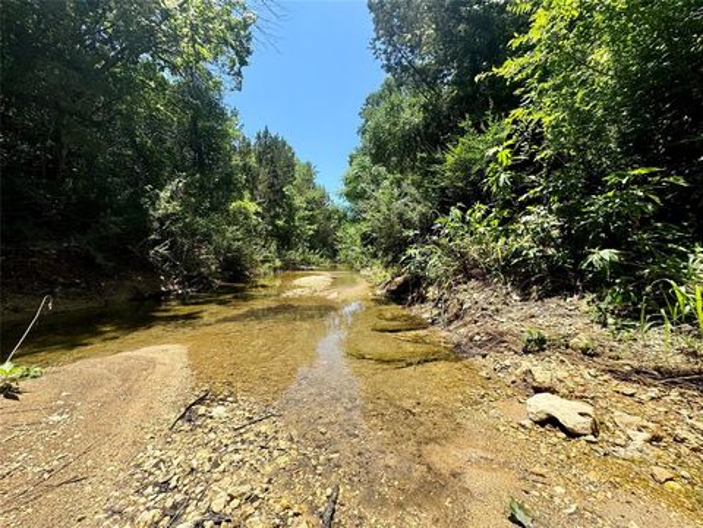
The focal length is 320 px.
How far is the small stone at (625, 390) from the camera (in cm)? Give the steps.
Edges: (614, 388), (636, 393)
Real size: about 17.8 cm
Apparent size = sqrt((636 - 614)^2 + (393 - 388)^2) = 23 px
Depth = focal length * real size / apparent size = 320 * 17.8 / 23 = 247.7 cm
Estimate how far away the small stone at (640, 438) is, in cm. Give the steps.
Edges: (626, 434), (654, 436)
Real size: about 19.0 cm
Apparent size = sqrt((654 - 626)^2 + (436 - 434)^2) = 28 px
Depth = focal length * real size / apparent size = 320 * 19.0 / 28 = 217.1 cm
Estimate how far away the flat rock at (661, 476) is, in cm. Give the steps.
Edges: (650, 473), (675, 477)
Real size: about 14.8 cm
Apparent size = sqrt((675 - 650)^2 + (477 - 473)^2) = 25 px
Depth = focal length * real size / apparent size = 320 * 14.8 / 25 = 189.4 cm
